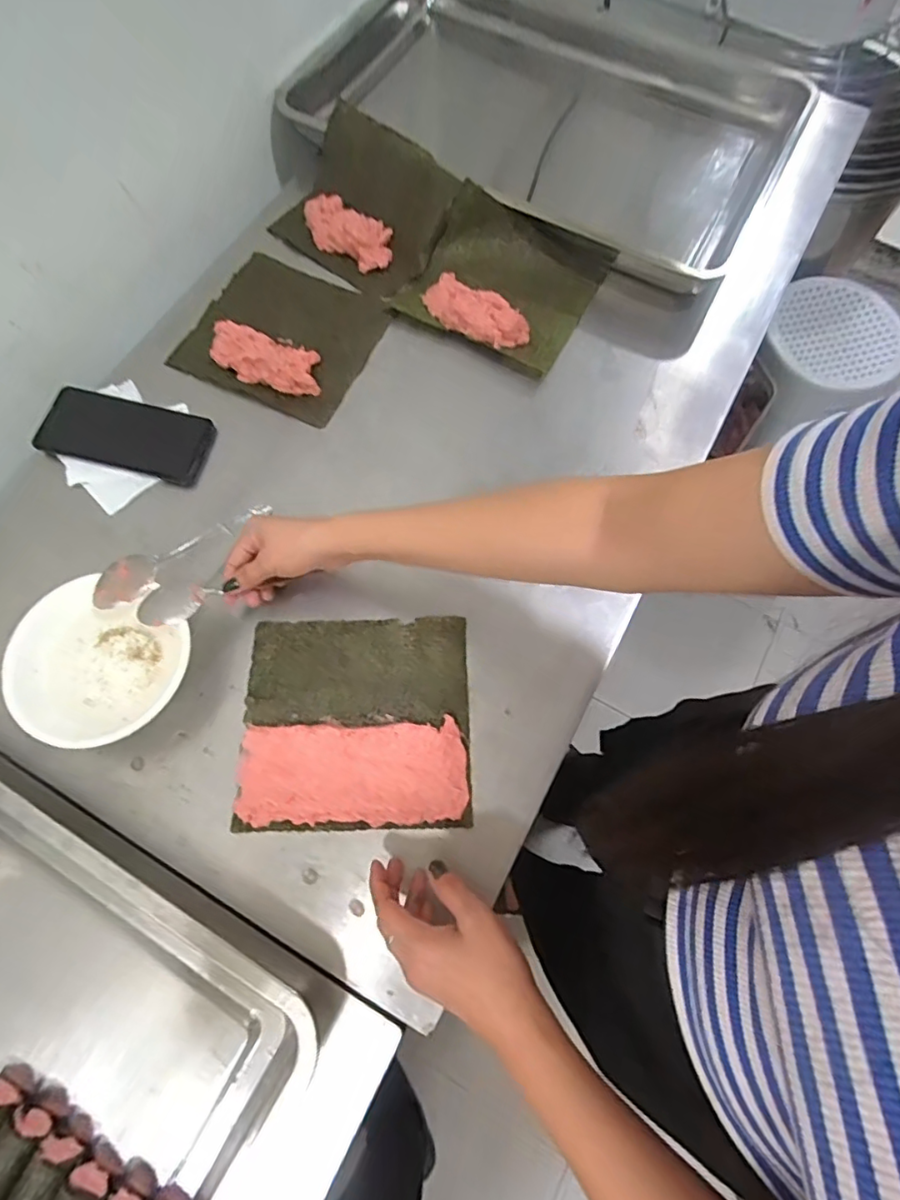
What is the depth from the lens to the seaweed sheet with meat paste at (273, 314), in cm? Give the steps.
Opposite edges: (207, 307), (362, 370)
Actual size across the line of sight ≈ 18.4 cm
Size in pixels = sqrt((362 - 207)^2 + (370 - 307)^2) = 167 px
Focal length ≈ 560 px
Distance from the camera = focal length * actual size / size in pixels = 560 * 18.4 / 167 = 61.7 cm
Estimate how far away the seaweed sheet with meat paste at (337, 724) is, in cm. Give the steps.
Opposite edges: (243, 721), (470, 721)
Actual size across the line of sight ≈ 19.8 cm
Size in pixels = 470 - 243 = 227 px
Distance from the camera = focal length * actual size / size in pixels = 560 * 19.8 / 227 = 48.8 cm
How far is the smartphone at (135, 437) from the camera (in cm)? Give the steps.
Opposite edges: (44, 418), (208, 457)
Actual size across the line of sight ≈ 17.4 cm
Size in pixels = sqrt((208 - 44)^2 + (457 - 418)^2) = 169 px
Distance from the camera = focal length * actual size / size in pixels = 560 * 17.4 / 169 = 57.7 cm
